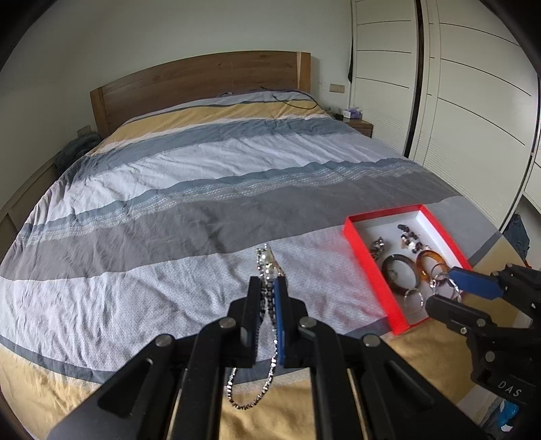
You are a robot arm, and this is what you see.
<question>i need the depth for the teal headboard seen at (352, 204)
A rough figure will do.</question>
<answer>Can't see any teal headboard.</answer>
